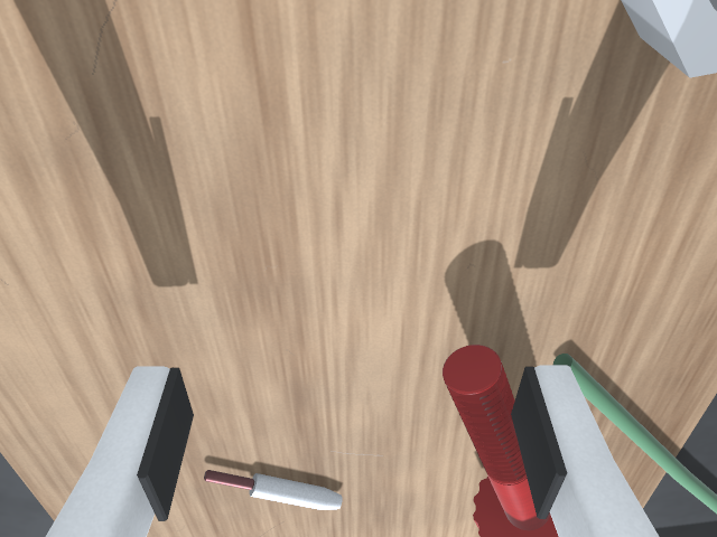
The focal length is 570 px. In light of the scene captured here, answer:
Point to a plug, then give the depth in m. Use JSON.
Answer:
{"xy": [279, 490], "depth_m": 0.208}

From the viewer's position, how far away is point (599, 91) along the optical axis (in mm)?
119

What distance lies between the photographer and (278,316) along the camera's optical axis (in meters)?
0.158

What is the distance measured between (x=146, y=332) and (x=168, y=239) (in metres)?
0.035

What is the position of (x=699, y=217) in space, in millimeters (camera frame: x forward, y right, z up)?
(142, 85, 13)

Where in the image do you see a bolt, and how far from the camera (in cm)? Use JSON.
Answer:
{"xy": [494, 444], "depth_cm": 15.8}

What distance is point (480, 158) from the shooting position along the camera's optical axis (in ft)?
0.421

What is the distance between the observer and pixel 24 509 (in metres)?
0.224

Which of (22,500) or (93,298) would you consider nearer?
(93,298)

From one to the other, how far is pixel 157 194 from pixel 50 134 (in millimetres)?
24

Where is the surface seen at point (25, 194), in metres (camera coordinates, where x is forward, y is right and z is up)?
(0.129, -0.076, 0.017)

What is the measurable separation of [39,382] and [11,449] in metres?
0.042

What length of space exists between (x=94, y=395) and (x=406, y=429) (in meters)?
0.102

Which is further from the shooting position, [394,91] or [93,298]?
[93,298]

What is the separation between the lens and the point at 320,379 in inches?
6.98

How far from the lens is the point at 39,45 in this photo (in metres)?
0.108

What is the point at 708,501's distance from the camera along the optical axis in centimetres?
22.8

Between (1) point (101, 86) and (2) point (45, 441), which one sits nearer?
(1) point (101, 86)

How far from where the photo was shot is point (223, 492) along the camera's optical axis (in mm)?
219
